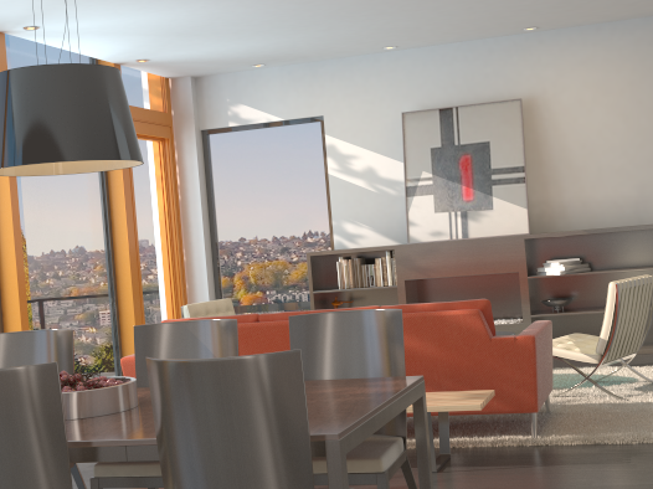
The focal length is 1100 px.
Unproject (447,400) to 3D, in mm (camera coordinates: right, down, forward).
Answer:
(649, 836, 5910)

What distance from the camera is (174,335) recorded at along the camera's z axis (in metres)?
4.72

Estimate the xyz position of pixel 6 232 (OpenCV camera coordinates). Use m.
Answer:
(-2.56, -0.09, 8.79)

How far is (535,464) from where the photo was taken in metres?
5.77

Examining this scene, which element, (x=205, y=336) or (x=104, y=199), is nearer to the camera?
(x=205, y=336)

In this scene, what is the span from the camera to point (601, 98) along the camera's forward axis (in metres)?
10.7

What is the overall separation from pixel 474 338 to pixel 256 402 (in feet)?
11.3

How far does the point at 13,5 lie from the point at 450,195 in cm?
472

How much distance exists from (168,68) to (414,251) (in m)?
3.15

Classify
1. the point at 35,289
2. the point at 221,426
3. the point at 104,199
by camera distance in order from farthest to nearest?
the point at 104,199, the point at 35,289, the point at 221,426

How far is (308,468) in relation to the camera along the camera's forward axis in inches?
121

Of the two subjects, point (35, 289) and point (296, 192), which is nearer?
point (35, 289)

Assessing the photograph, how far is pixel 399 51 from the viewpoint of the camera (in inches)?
444

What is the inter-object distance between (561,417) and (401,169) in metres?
4.82

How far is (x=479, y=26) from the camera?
10.3m

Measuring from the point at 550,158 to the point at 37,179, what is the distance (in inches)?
193

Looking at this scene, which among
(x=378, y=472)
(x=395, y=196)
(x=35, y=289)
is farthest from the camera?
(x=395, y=196)

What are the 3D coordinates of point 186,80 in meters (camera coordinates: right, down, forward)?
(-1.50, -1.77, 11.84)

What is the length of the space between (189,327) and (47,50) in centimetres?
587

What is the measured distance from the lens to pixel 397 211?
11330 mm

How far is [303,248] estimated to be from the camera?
11.7 m

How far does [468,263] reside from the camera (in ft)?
34.3

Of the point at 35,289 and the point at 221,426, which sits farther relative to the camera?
the point at 35,289
